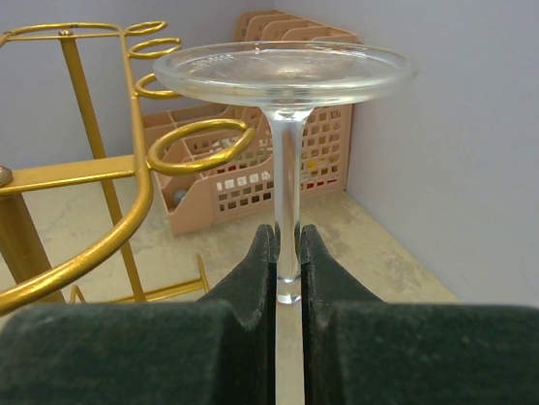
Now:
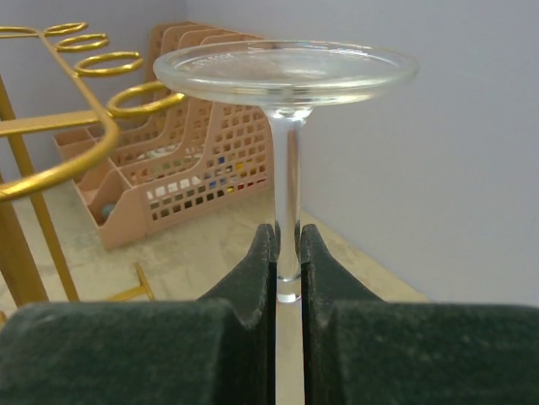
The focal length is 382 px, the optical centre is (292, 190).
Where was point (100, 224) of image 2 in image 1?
[170, 209]
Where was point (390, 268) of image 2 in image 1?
[461, 298]
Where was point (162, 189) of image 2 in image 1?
[231, 182]
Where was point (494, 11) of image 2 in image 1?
out of view
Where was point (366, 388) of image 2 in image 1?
on the gripper
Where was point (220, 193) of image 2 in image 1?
hidden
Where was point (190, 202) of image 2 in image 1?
[257, 197]
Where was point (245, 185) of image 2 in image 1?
[314, 184]
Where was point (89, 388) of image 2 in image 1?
on the gripper
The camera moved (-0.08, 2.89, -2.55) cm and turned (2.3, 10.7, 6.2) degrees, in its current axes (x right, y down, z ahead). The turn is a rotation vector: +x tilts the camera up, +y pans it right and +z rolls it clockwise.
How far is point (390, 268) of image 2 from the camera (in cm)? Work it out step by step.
In image 1: (461, 298)
Lens distortion: small
Corrected for the turn = (461, 298) rotated by (-2.3, -10.7, -6.2) degrees = (393, 293)
Parallax in y = 293 - 268 = 25 px
Pixels from centre = 293 - 190 = 103 px
Depth = (focal length * move down - pixels from centre * move ahead) / parallax = (382 * 2.89 - 103 * (-2.55)) / 25 = (1103.98 - (-262.65)) / 25 = 1366.63 / 25 = 54.7 cm
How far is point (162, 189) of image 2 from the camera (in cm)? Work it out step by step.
In image 1: (231, 182)
Lens distortion: small
Corrected for the turn = (231, 182) rotated by (-2.3, -10.7, -6.2) degrees = (155, 208)
Parallax in y = 208 - 189 = 19 px
Pixels from centre = 208 - 190 = 18 px
Depth = (focal length * move down - pixels from centre * move ahead) / parallax = (382 * 2.89 - 18 * (-2.55)) / 19 = (1103.98 - (-45.9)) / 19 = 1149.88 / 19 = 60.5 cm
